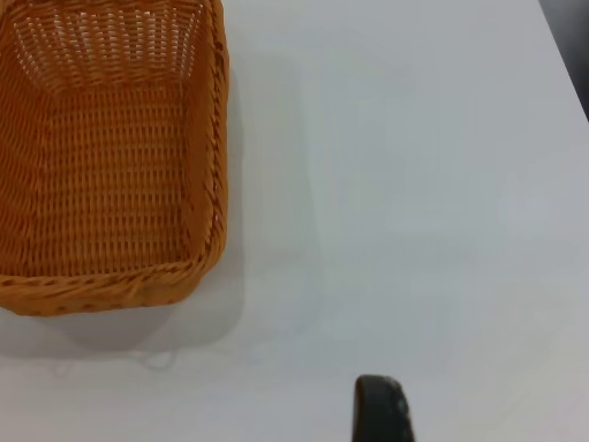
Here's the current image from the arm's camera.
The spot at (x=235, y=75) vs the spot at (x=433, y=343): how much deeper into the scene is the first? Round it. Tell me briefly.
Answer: About 0.13 metres further away.
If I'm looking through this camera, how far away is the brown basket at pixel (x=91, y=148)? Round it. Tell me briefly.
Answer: About 0.57 metres.
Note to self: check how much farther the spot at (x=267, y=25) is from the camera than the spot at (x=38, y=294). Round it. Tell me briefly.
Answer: The spot at (x=267, y=25) is farther by 0.24 metres.
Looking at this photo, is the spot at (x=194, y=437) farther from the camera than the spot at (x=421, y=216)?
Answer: No
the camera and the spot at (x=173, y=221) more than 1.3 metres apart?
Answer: No
